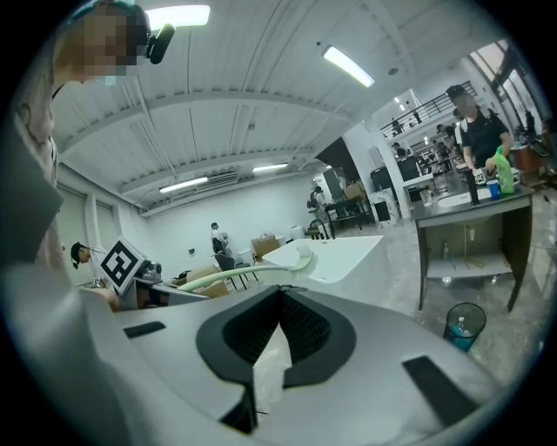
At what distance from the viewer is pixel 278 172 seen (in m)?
4.999

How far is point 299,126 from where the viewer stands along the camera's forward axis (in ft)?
9.036

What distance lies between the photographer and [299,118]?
2.453m

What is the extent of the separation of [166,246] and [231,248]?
84.69 inches

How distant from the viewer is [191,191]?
142.70 inches

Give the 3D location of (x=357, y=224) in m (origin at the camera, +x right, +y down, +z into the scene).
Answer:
(2.420, 0.076, 3.715)

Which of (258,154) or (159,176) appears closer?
(159,176)

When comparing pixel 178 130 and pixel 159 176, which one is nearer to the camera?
pixel 178 130

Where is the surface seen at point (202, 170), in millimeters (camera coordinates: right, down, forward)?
(-1817, -1226, 2760)

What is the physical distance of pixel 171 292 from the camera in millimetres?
149

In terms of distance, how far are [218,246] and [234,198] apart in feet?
5.770

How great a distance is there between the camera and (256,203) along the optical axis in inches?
186.10

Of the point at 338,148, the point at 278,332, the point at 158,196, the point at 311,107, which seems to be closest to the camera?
the point at 278,332

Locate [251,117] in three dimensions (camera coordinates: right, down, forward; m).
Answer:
(-0.491, -1.917, 2.015)

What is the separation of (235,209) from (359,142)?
189.09 inches

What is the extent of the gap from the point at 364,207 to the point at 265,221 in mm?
3300

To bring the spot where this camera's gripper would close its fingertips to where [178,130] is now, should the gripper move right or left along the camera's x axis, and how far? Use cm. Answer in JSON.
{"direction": "left", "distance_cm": 162.3}

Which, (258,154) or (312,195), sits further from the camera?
(312,195)

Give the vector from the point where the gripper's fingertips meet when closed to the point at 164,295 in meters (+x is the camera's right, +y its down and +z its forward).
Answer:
(-0.159, 0.055, 0.035)

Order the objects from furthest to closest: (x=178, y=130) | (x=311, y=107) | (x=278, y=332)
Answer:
(x=311, y=107)
(x=178, y=130)
(x=278, y=332)

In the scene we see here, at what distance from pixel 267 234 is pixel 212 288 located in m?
2.625

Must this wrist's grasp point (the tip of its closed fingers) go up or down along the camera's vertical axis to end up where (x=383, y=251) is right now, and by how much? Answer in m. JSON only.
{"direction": "down", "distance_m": 0.206}

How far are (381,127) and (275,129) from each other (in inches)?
271.78

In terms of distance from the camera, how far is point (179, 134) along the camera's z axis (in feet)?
5.496

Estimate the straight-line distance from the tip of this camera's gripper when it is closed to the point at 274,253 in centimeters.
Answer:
197.2

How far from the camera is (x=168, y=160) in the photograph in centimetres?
181.8

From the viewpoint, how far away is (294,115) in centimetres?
230.1
